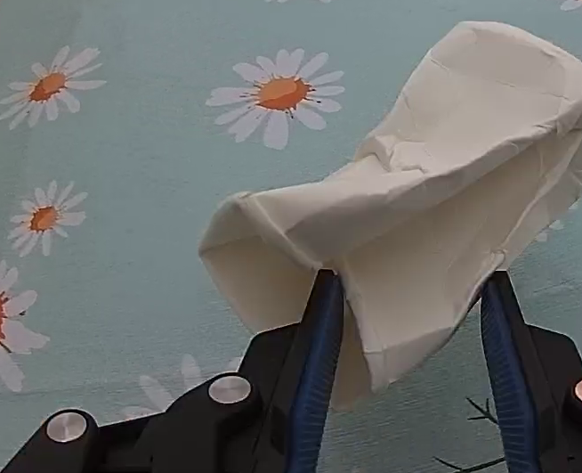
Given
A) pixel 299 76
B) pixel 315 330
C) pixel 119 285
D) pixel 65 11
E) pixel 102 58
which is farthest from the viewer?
pixel 65 11

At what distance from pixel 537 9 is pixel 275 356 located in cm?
24.0

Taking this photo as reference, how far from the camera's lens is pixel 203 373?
0.17 metres

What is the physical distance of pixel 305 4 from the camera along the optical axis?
0.901 feet

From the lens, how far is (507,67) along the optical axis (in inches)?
4.46

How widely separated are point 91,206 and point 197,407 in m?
0.15

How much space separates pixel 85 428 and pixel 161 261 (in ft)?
0.39

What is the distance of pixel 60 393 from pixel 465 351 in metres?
0.13

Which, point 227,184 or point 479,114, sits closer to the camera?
point 479,114

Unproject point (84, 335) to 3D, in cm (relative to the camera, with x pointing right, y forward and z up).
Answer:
(-7.3, 18.1, -3.6)

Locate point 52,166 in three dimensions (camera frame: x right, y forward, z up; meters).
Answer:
(-0.110, 0.232, 0.028)

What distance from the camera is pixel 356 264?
11.3cm

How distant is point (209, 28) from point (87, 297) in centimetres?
16.0

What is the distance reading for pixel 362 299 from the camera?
0.11m

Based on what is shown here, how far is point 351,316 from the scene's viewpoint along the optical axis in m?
0.12

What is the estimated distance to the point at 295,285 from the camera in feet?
0.39

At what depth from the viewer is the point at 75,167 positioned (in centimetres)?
23.0

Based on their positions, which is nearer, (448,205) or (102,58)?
(448,205)

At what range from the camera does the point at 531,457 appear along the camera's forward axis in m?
0.07

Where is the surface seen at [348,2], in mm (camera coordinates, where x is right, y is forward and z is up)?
(27, 269, 123)

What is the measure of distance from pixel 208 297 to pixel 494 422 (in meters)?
0.10

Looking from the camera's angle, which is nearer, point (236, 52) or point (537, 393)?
point (537, 393)

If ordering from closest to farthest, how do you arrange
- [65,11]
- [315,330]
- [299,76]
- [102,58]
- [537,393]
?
[537,393] → [315,330] → [299,76] → [102,58] → [65,11]
